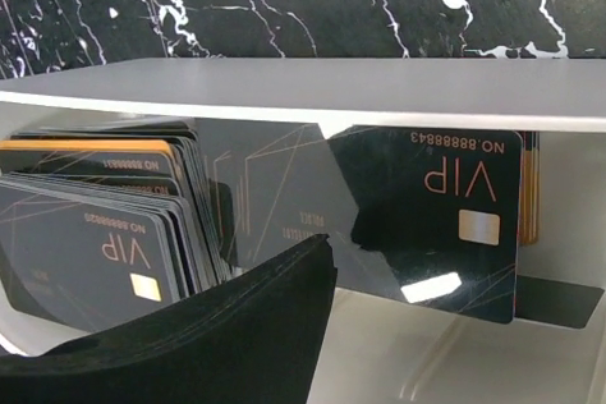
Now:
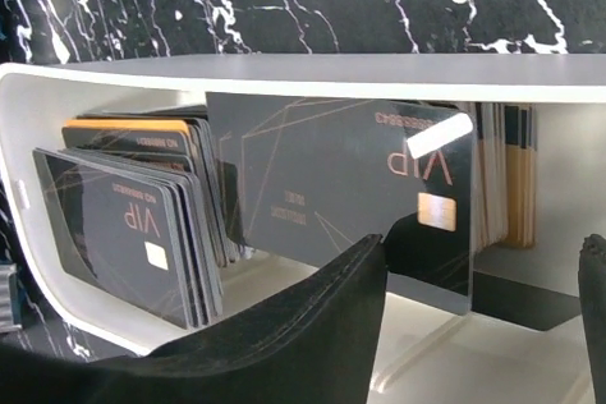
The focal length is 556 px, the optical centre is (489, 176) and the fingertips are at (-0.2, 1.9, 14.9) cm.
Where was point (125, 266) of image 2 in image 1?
[102, 300]
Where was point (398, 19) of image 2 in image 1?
[386, 23]
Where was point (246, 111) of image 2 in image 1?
[249, 133]
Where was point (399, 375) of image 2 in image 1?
[421, 377]
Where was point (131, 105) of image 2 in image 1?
[78, 120]
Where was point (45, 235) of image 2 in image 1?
out of view
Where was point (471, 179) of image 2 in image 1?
[518, 195]
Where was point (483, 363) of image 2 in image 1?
[504, 357]
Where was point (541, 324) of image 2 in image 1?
[573, 320]
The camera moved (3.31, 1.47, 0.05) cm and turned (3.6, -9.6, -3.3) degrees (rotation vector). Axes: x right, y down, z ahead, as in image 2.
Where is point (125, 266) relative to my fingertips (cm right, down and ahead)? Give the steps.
Same point in image 1: (102, 300)
Lens distortion: small
Corrected for the turn = (102, 300) rotated by (-3.6, 9.6, 3.3) degrees = (216, 305)
Disparity in x = 216 - 125 = 91 px
Pixels from centre = 216 - 489 = -273 px
Depth = (focal length · move right - pixels from centre · move ahead) / disparity = (556 · 3.31 - (-273) · 0.05) / 91 = (1840.36 - (-13.65)) / 91 = 1854.01 / 91 = 20.4 cm
Right of the camera = (x - centre x) · depth / focal length = (125 - 489) · 20.4 / 556 = -13.4 cm
Down from the camera = (y - centre y) · depth / focal length = (266 - 176) · 20.4 / 556 = 3.3 cm
From the fingertips = (right, down, depth) - fingertips = (-13.4, 3.3, 20.4) - (-0.2, 1.9, 14.9) = (-13.2, 1.4, 5.5) cm
If I closed now, would that point be between the fingertips? no
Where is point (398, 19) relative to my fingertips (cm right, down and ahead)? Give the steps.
Same point in image 1: (386, 23)
Lens distortion: small
Corrected for the turn = (386, 23) rotated by (-3.6, 9.6, 3.3) degrees = (489, 59)
Disparity in x = 489 - 398 = 91 px
Pixels from centre = 489 - 489 = 0 px
Depth = (focal length · move right - pixels from centre · move ahead) / disparity = (556 · 3.31 - 0 · 0.05) / 91 = (1840.36 - 0) / 91 = 1840.36 / 91 = 20.2 cm
Right of the camera = (x - centre x) · depth / focal length = (398 - 489) · 20.2 / 556 = -3.3 cm
Down from the camera = (y - centre y) · depth / focal length = (19 - 176) · 20.2 / 556 = -5.7 cm
From the fingertips = (right, down, depth) - fingertips = (-3.3, -5.7, 20.2) - (-0.2, 1.9, 14.9) = (-3.1, -7.6, 5.3) cm
If I closed now, would that point be between the fingertips? no
